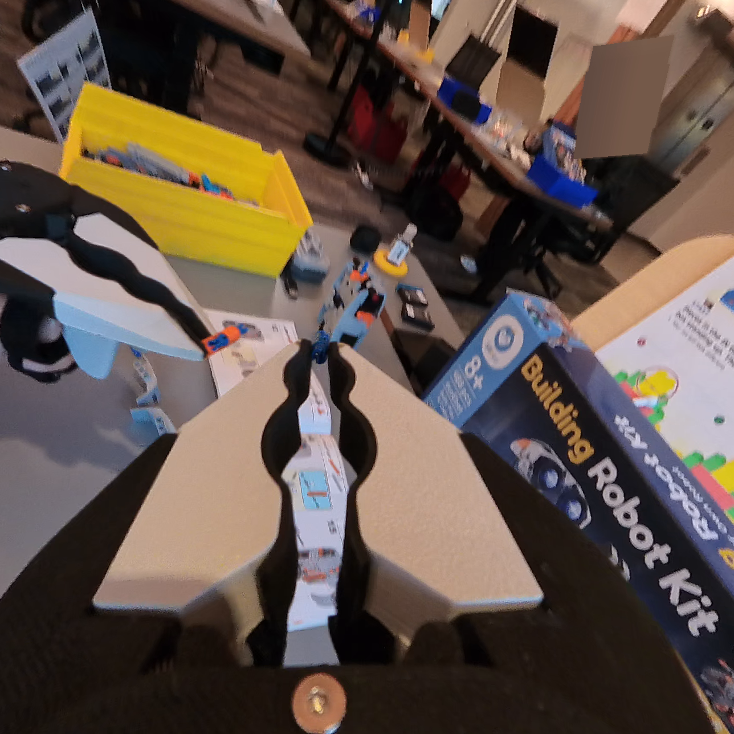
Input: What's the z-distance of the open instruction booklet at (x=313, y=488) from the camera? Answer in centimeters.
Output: Approx. 43.6 centimeters.
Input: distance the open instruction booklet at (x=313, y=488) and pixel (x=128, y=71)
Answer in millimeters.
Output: Approx. 2039 millimeters.
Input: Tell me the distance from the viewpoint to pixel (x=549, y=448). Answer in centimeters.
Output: Approx. 35.3 centimeters.
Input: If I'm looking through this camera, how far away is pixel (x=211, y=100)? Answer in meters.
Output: Approx. 3.126 meters.
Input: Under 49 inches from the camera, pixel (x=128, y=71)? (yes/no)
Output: No.
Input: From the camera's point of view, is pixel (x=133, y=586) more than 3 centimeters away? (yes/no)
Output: Yes.
